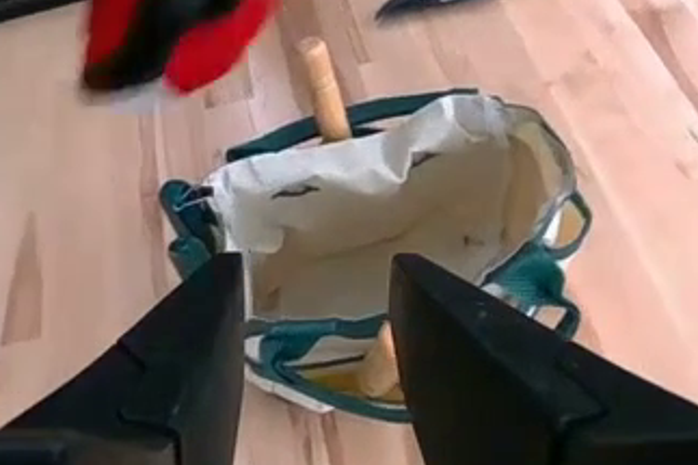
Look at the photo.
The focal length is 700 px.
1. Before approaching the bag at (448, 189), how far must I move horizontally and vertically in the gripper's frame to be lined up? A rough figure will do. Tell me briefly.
Move 4 inches right and 4 inches down.
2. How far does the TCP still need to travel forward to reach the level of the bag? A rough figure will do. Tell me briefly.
About 11 inches, forward only.
